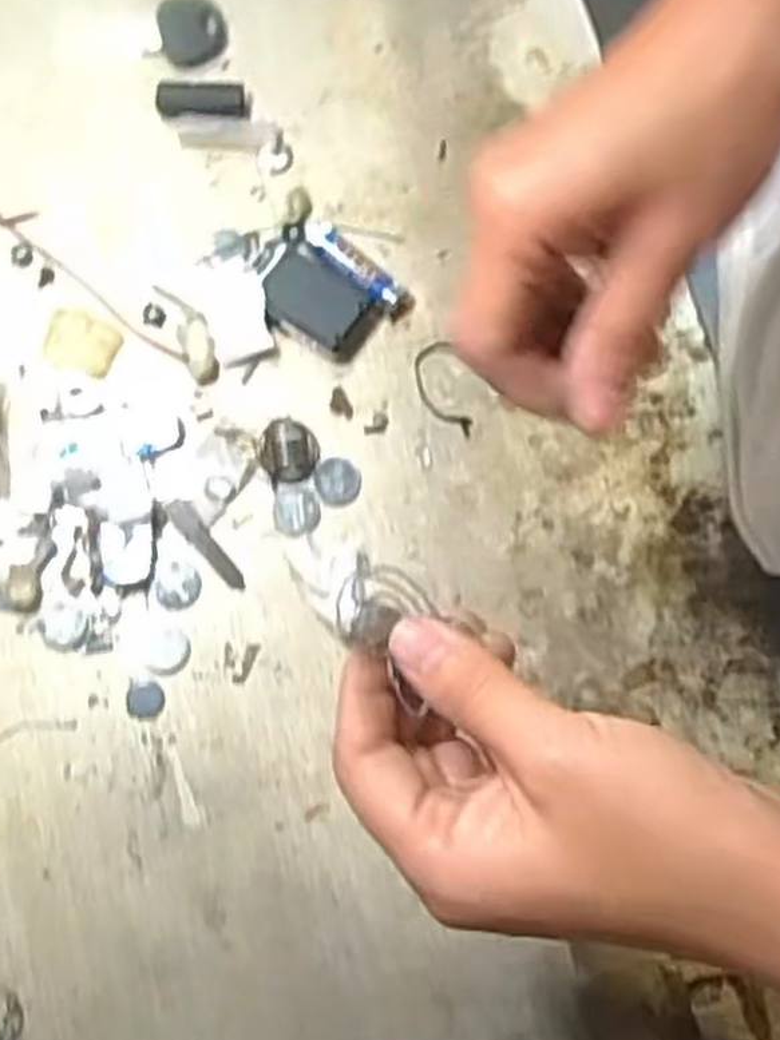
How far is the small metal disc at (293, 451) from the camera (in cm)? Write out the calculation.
Opposite edges: (289, 417), (289, 484)
True size ≈ 2.8 cm
Size in the image = 484 − 417 = 67 px
Focal length ≈ 1060 px
Depth = focal length × true size / size in the image = 1060 × 2.8 / 67 = 44.3 cm
